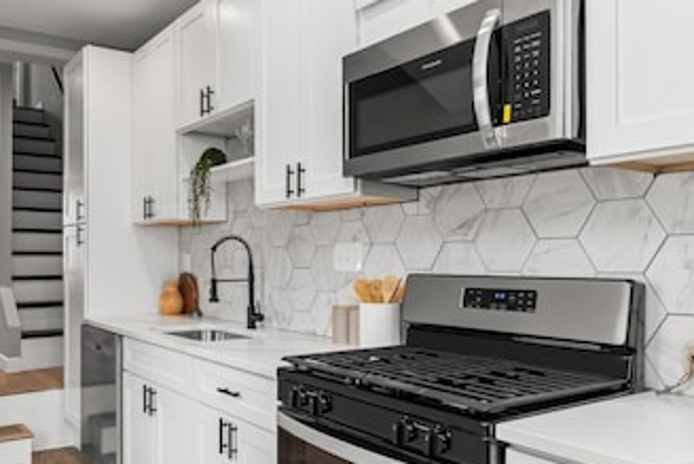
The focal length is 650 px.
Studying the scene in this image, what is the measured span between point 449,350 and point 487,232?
0.40m

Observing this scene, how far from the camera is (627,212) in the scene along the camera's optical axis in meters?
1.86

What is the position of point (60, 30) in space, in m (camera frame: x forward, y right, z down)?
(4.05, -1.90, -1.33)

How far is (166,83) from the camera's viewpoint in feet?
11.2

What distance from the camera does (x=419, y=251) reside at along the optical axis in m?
2.40

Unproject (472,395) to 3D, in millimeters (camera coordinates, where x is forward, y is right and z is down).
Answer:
(1506, 270, 369)

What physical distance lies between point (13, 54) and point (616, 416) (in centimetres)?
435

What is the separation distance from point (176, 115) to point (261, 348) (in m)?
1.50

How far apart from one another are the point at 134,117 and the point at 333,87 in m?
1.86

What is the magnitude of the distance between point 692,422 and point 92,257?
2.99 metres

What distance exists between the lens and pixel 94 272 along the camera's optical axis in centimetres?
352

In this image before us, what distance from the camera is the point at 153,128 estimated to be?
11.6 ft

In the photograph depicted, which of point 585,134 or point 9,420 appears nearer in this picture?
point 585,134

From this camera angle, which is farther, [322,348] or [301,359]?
[322,348]

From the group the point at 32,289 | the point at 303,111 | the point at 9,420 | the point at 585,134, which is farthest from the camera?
the point at 32,289

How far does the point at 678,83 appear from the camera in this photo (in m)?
1.47

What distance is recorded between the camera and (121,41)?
4.30 metres

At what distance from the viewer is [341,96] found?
2.25 meters

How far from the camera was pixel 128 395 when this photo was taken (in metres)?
3.07

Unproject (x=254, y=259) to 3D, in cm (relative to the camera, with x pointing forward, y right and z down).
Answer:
(324, -48, 14)

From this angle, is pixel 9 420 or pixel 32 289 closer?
pixel 9 420

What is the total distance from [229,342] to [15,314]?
3.22 meters

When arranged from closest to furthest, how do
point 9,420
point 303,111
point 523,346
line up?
point 523,346, point 303,111, point 9,420
